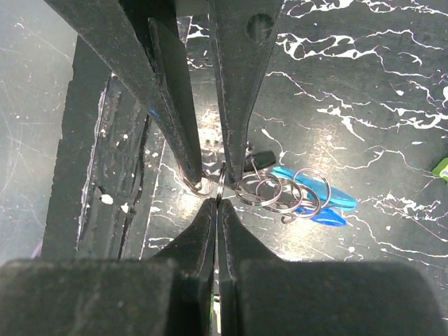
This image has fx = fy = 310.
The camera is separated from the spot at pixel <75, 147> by 16.8 inches.
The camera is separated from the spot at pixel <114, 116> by 16.3 inches.
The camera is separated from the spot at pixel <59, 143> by 16.9 inches.
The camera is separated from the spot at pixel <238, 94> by 4.2 inches.
